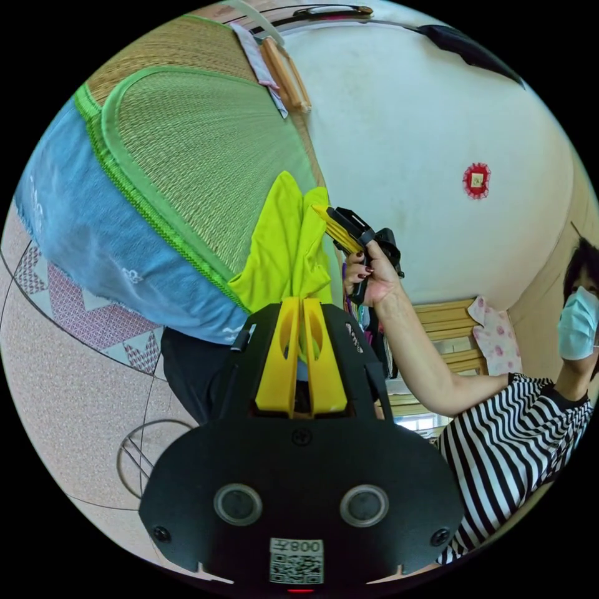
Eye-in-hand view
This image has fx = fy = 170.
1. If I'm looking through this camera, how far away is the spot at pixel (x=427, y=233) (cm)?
about 120.1 centimetres
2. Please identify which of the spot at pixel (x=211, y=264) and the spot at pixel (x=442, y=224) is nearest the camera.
the spot at pixel (x=211, y=264)
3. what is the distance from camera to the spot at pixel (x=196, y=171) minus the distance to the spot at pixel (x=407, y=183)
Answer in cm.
about -77.7 centimetres
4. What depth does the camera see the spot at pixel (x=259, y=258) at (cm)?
about 22.4 centimetres
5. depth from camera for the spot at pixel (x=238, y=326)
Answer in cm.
about 24.3 centimetres
